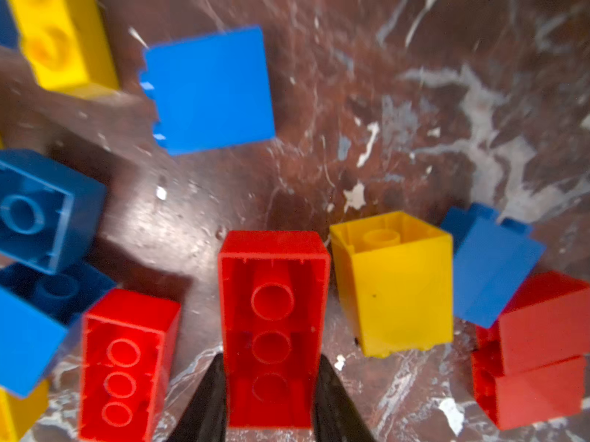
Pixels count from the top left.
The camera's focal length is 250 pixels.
> Guess how far the yellow brick located at (396, 291) is from the lens. Roughly is fine.
roughly 9 cm
> Guess how far the surface at (283, 322) is from the lens. Roughly is fine.
roughly 8 cm
> Guess how far the long red brick located at (272, 302) is from the lens. Roughly is fine.
roughly 8 cm
> Guess how far the surface at (515, 104) is from the lens. Roughly is fine.
roughly 11 cm
> Guess how far the surface at (149, 388) is from the lens. Roughly is fine.
roughly 11 cm
> Guess how far the surface at (394, 313) is from the lens. Roughly is fine.
roughly 9 cm
> What depth does the camera see the surface at (510, 369) at? Roughly is fine.
roughly 12 cm
> Camera-to-surface at (490, 379) range? Roughly is fine.
roughly 13 cm
